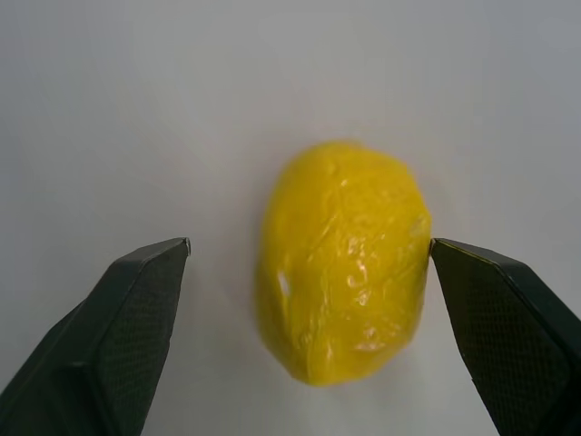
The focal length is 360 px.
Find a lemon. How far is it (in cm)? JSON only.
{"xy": [341, 270], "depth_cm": 8.2}
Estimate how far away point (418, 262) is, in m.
0.092
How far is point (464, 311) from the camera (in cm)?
8.1
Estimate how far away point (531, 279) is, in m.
0.069
